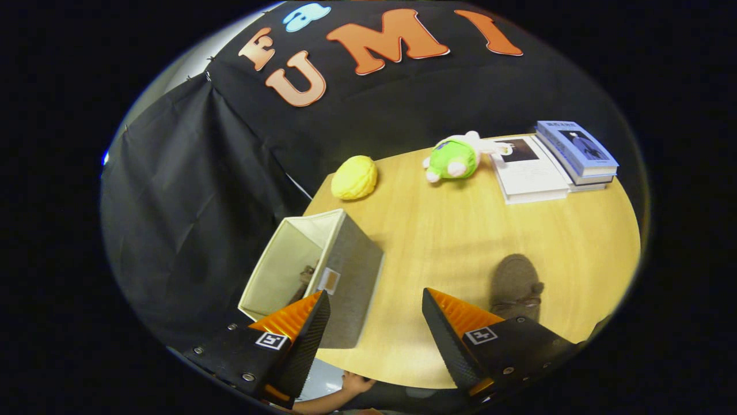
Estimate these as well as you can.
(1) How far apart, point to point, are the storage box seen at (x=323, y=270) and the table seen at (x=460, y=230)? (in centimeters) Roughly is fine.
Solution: 29 cm.
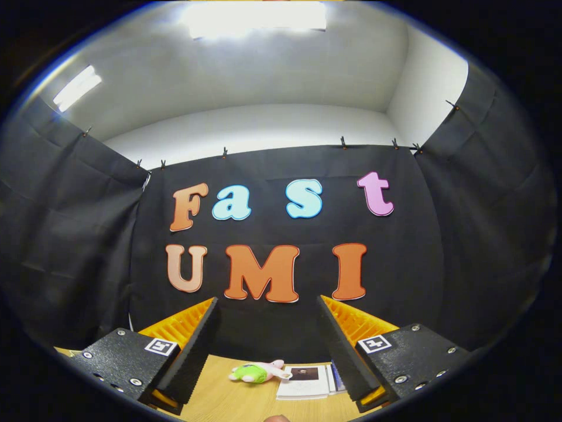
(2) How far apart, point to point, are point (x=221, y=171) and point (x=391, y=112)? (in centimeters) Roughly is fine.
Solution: 284 cm.
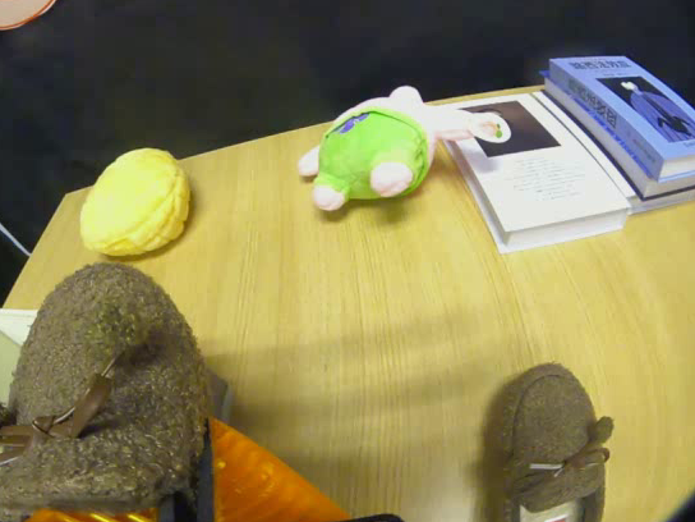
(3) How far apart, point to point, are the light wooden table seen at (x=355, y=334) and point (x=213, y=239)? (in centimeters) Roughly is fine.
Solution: 25 cm.
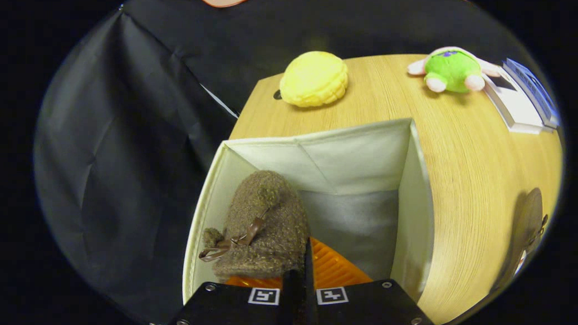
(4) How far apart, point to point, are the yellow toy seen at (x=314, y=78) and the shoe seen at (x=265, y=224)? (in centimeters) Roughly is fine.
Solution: 34 cm.
